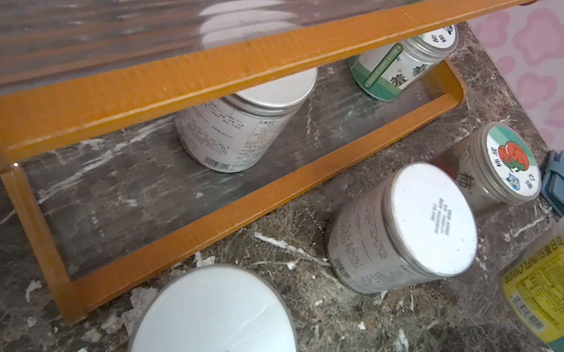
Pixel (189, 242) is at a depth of 10.5 in.
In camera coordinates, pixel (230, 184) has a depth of 12.4 in.
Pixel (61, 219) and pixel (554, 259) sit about 15.4 in from each other.
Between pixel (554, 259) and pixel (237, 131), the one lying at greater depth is pixel (554, 259).
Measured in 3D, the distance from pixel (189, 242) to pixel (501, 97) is 21.4 in.
